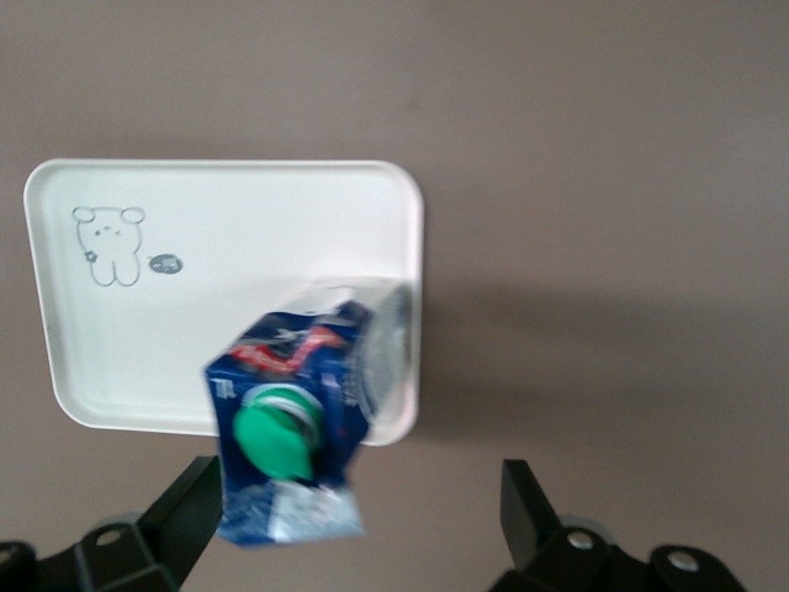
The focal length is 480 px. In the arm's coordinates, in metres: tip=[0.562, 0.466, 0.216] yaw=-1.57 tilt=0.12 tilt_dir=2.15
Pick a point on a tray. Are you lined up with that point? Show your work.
Tray: at (215, 243)
Where the gripper would land: (408, 328)
Offset right in the image ≈ -0.151 m
Offset up in the image ≈ 0.064 m
Image right, in the arm's axes = (cos(yaw), sin(yaw)) = (cos(-1.57), sin(-1.57)) = (0.001, -1.000)
Image up, in the arm's axes = (-sin(yaw), cos(yaw)) = (1.000, 0.001)
Move = offset right × image right + offset up × image up = -0.151 × (0.001, -1.000) + 0.064 × (1.000, 0.001) = (0.064, 0.151) m
Goal = tip + move = (0.562, 0.466) + (0.064, 0.151) = (0.626, 0.617) m
Length of the move = √(0.064² + 0.151²) = 0.164 m
Lined up (within 0.02 m)? 0.164 ≥ 0.02, so no
